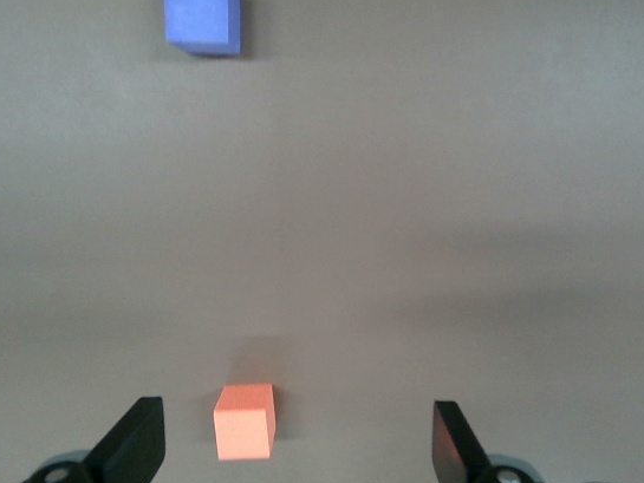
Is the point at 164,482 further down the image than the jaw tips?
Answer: Yes
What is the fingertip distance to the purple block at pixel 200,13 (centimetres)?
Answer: 38.9 centimetres
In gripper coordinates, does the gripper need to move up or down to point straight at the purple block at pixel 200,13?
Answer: Up
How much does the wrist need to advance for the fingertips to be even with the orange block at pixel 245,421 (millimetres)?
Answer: 335 millimetres
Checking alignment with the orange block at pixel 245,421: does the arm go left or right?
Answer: Left
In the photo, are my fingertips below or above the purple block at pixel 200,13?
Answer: Below
